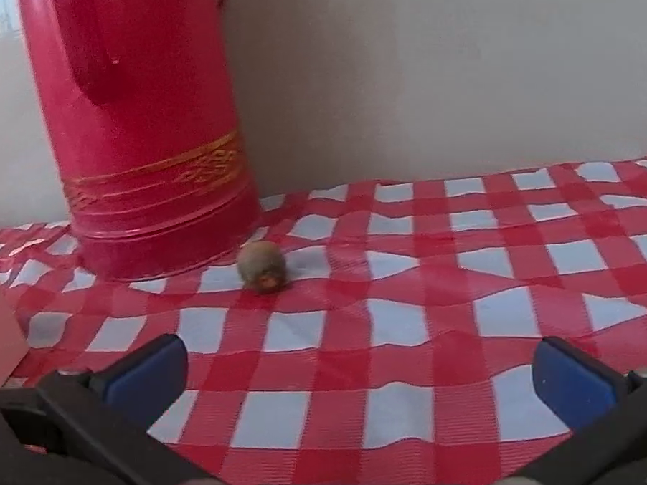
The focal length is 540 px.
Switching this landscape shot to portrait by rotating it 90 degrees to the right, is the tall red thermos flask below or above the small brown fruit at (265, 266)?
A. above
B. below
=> A
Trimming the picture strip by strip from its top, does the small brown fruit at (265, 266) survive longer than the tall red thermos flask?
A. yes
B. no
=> A
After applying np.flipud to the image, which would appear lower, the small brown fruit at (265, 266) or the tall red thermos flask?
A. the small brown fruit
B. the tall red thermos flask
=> B
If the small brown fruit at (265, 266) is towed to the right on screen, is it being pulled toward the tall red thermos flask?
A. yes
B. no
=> B
